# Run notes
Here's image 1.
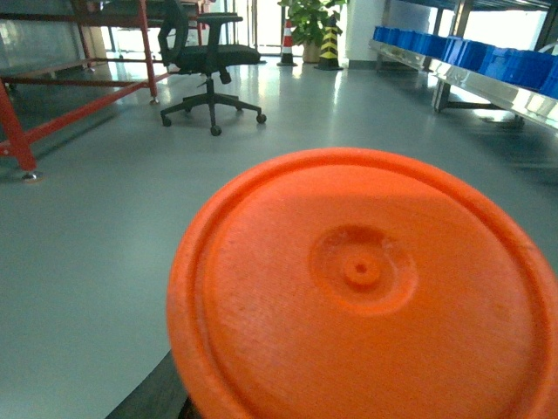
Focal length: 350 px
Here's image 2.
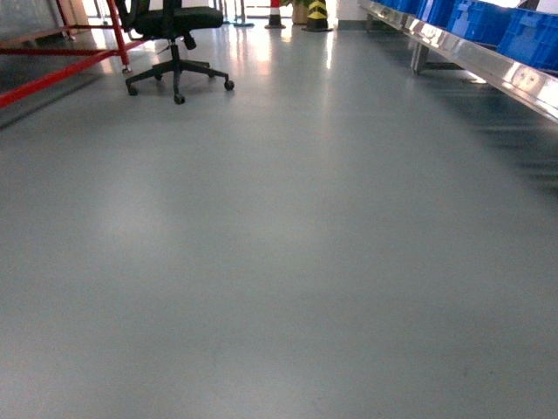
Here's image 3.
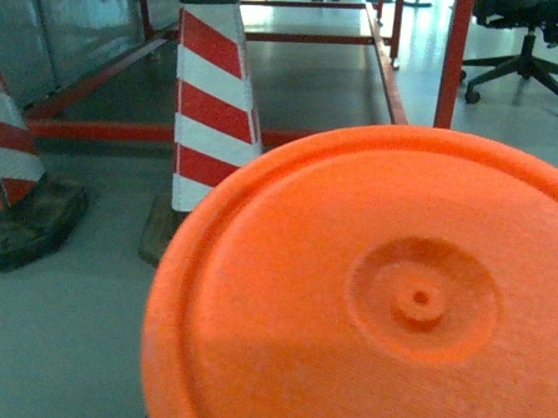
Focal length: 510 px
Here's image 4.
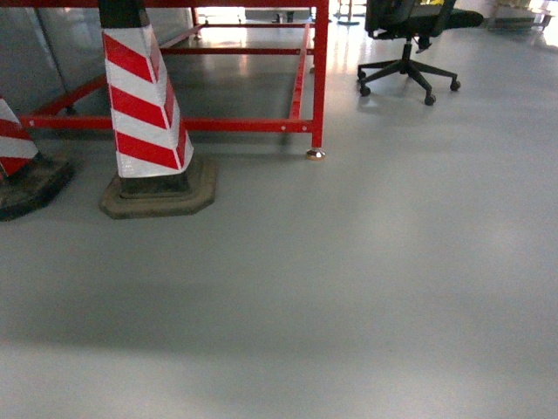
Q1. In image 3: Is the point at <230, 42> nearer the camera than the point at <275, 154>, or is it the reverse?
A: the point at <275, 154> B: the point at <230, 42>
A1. A

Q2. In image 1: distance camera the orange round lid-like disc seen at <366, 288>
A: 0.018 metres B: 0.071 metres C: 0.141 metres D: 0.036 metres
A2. B

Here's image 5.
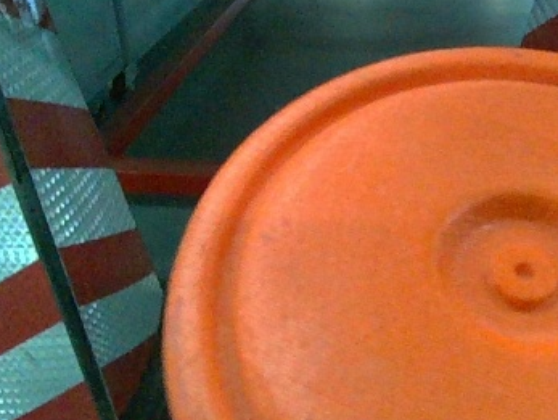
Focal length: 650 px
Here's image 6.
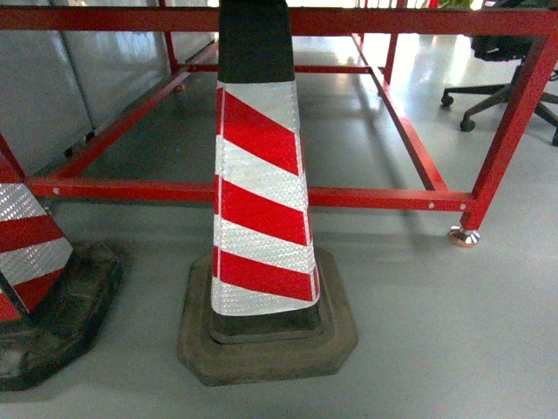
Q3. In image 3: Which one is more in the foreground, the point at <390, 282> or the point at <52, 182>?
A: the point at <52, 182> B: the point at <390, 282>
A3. B

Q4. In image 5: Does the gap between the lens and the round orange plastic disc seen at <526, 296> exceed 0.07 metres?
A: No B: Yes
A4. B

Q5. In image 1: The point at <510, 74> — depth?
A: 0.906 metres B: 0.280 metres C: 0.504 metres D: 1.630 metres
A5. D

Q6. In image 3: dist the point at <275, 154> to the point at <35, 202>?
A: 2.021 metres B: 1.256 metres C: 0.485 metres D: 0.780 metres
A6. B

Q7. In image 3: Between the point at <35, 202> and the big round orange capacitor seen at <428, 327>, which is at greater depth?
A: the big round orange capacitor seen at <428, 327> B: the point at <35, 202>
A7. B

